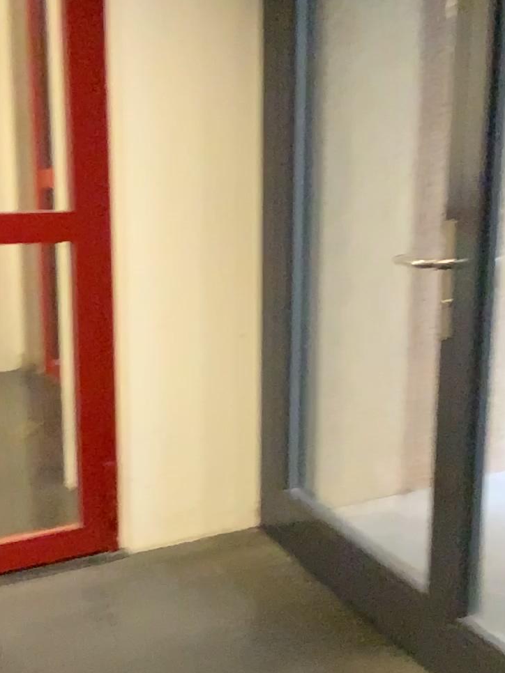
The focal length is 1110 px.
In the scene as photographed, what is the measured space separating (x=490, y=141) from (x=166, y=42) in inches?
46.2

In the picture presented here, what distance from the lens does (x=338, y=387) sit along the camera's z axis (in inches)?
149

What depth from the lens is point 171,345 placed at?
137 inches

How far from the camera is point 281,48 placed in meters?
3.50

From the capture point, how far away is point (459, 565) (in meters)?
2.75

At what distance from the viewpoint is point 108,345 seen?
3490mm

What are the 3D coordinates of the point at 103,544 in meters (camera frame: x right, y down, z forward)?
(-0.48, 0.67, 3.58)

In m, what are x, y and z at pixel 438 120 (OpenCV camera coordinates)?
(0.62, -0.72, 3.70)

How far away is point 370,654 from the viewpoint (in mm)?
2930

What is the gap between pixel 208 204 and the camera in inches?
137

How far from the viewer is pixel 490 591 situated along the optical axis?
263cm

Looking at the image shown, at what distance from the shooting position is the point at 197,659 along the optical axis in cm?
289

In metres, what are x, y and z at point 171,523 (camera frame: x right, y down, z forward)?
(-0.26, 0.60, 3.60)
